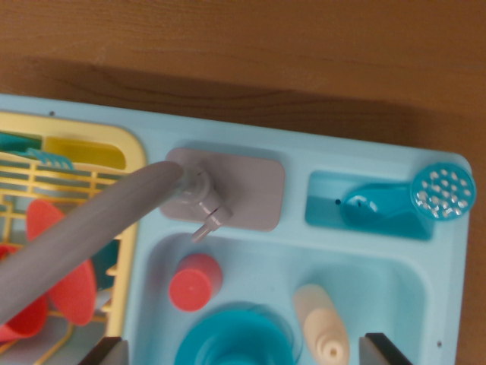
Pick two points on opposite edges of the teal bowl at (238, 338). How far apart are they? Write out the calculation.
True size ≈ 8.6 cm
Opposite edges: (186, 334), (290, 334)
Size in pixels = 290 − 186 = 104 px
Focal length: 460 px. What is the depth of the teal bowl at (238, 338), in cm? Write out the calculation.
Distance = focal length × true size / size in pixels = 460 × 8.6 / 104 = 38.0 cm
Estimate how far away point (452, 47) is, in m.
0.435
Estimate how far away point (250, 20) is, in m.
0.434
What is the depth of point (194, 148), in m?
0.330
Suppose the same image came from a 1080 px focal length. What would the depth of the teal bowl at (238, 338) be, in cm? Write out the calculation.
Distance = focal length × true size / size in pixels = 1080 × 8.6 / 104 = 89.3 cm
